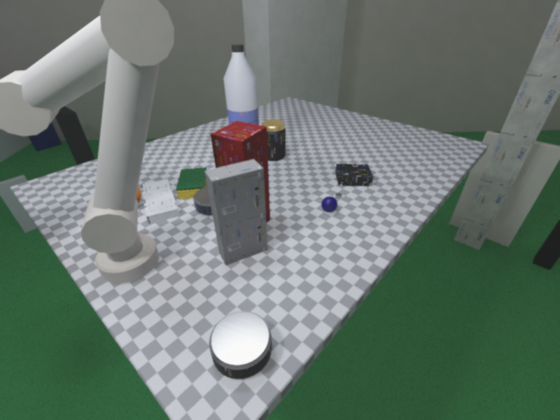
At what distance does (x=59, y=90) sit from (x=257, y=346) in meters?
0.447

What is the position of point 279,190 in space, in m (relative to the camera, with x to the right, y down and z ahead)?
(-0.001, -0.052, 0.778)

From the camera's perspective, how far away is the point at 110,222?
0.464 meters

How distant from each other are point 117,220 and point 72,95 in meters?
0.191

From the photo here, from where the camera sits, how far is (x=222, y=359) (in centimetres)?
38.2

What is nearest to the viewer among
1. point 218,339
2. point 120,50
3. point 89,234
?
point 120,50

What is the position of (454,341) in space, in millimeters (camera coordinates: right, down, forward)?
(790, 594, 1353)

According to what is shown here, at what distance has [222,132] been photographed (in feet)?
1.732

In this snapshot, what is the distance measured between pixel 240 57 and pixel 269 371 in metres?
0.711

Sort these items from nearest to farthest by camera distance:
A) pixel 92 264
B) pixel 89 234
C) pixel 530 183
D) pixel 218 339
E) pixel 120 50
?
pixel 120 50
pixel 218 339
pixel 89 234
pixel 92 264
pixel 530 183

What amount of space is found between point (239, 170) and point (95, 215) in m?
0.227

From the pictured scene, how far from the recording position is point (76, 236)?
635 millimetres

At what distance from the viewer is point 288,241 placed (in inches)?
24.20

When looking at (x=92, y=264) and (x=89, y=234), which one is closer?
(x=89, y=234)

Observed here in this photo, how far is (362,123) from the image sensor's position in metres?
1.171

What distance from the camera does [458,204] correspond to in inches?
76.15

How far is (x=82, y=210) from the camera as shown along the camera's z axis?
2.345 feet

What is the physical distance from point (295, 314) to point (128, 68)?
416 millimetres

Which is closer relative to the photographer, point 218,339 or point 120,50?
point 120,50

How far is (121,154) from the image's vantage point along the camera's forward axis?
427 mm

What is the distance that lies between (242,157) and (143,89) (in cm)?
18.0

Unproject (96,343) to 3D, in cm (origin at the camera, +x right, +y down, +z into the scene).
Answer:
(-83.9, 60.9, 136.5)
